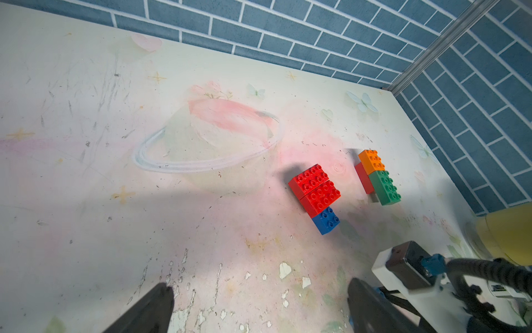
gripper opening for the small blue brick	34 mm
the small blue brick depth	289 mm
